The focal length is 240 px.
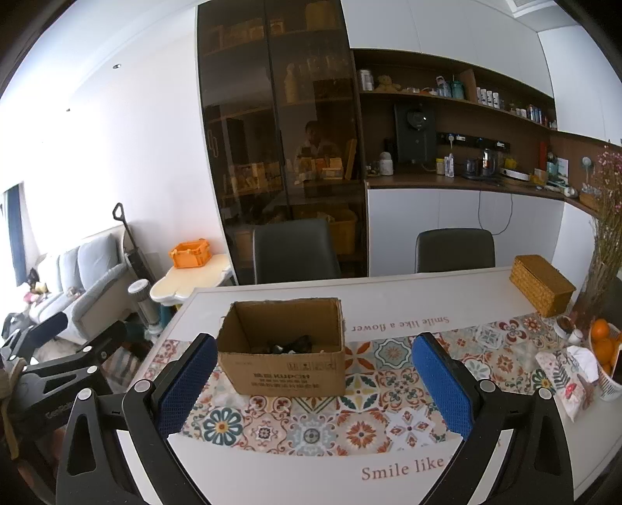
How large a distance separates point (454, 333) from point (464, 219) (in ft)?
2.818

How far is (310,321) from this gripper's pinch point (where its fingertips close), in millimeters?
397

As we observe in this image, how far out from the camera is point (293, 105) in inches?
41.16

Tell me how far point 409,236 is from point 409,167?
1.686 ft

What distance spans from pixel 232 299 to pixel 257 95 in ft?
3.387

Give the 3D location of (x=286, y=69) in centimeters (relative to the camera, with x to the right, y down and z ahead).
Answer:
(-14.6, -103.4, 93.0)

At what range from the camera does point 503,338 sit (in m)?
0.473

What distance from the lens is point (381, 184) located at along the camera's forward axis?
1.099 metres

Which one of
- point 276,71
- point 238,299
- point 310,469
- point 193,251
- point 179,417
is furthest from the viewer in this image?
point 193,251

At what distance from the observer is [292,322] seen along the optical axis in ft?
1.715

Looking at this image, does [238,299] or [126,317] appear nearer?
[238,299]

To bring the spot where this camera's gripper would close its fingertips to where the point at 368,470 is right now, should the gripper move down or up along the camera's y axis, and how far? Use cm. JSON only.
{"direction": "down", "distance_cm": 30.4}

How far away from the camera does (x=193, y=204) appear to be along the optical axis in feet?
5.391

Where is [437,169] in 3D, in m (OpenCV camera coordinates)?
(0.785, -0.629, 1.303)

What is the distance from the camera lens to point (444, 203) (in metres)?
1.094

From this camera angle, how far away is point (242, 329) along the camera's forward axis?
1.752 ft

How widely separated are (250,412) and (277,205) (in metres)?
1.137

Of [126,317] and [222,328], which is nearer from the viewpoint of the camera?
[222,328]

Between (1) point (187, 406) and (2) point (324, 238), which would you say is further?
(2) point (324, 238)

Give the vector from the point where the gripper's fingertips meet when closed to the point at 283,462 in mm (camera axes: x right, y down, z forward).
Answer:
(-55, 307, 187)

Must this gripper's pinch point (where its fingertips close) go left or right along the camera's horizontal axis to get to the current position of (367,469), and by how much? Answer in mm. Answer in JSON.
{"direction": "right", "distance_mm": 87}

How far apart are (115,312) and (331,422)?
2135mm

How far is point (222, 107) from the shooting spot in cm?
102.2

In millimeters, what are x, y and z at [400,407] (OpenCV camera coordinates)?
(169, 275, 390)

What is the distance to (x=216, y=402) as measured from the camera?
1.434 feet

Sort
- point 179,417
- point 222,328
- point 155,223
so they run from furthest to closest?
point 155,223, point 222,328, point 179,417

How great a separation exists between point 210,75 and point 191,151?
2.198 ft
